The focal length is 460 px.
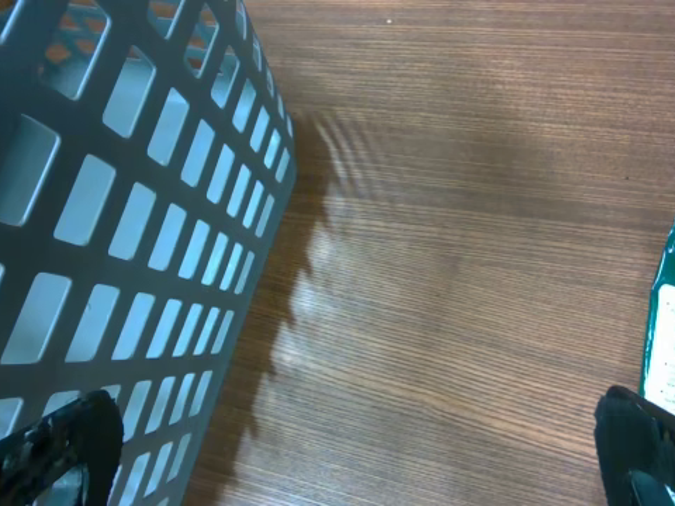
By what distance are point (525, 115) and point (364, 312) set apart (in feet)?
0.571

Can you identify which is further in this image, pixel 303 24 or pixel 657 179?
pixel 303 24

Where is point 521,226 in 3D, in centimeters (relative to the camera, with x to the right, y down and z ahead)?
(11.9, -1.7, 29.0)

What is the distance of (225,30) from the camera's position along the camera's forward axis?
0.192 metres

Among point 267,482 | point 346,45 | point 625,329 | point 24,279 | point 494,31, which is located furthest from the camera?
point 346,45

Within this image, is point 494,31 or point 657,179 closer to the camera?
point 657,179

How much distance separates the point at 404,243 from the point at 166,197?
17.0 cm

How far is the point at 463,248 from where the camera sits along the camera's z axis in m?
0.297

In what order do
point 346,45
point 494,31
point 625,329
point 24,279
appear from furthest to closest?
point 346,45 → point 494,31 → point 625,329 → point 24,279

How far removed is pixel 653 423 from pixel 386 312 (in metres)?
0.231

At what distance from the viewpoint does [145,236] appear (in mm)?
173

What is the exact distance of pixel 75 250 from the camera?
14.6 cm

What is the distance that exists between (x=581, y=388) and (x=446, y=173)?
0.524 ft

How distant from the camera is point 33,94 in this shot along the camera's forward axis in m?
0.122

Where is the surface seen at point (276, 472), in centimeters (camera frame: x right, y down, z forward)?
(-3.9, 14.1, 29.4)

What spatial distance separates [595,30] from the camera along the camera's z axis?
309 millimetres

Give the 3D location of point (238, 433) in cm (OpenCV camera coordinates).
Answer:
(-6.6, 12.0, 30.7)

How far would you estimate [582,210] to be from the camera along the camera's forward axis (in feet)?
0.928

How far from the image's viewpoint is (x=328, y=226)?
1.067 ft

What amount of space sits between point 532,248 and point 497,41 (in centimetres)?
15.7

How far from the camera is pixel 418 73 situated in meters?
0.336

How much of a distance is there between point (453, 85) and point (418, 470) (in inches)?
10.29

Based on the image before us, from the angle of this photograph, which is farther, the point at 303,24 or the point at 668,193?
the point at 303,24
